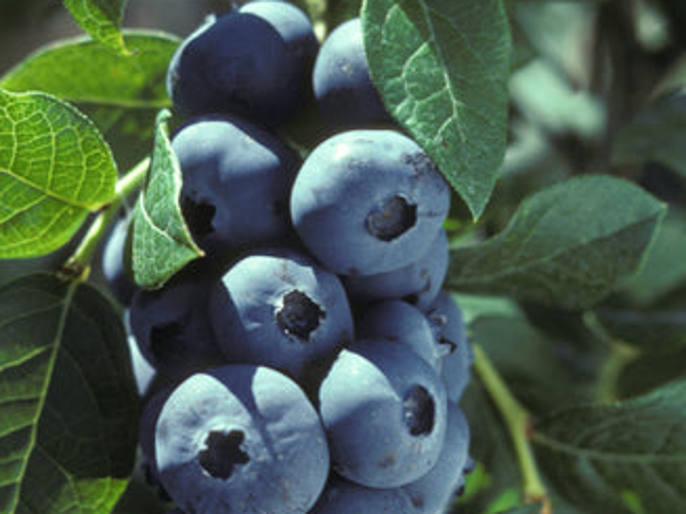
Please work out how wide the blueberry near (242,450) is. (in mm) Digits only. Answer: 16
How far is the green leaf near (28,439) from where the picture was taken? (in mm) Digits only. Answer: 164
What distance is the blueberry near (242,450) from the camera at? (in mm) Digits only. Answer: 151
